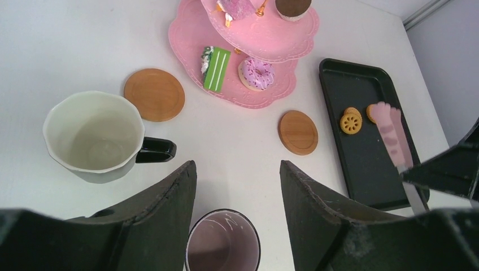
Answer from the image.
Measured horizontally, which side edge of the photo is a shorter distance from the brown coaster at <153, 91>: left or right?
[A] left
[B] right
A
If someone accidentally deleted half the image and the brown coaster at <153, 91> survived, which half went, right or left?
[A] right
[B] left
A
